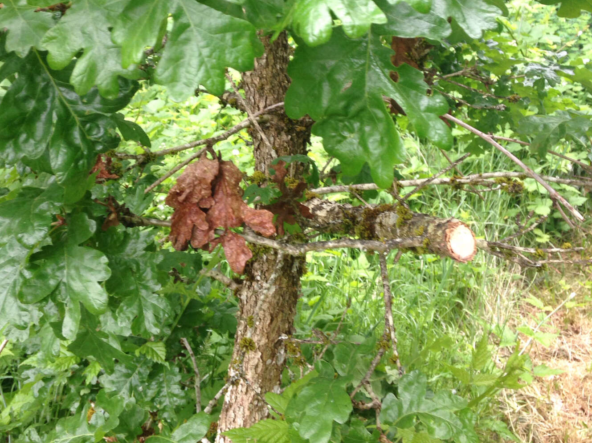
Operator: Ignore everything else; how wide is the brown dead leaf at (214, 211)? Use meters.
Robot: 0.068
Operator: Can you estimate how far the brown dead leaf at (214, 211) is from the tree branch at (459, 182)? Use meters.
Robot: 0.223
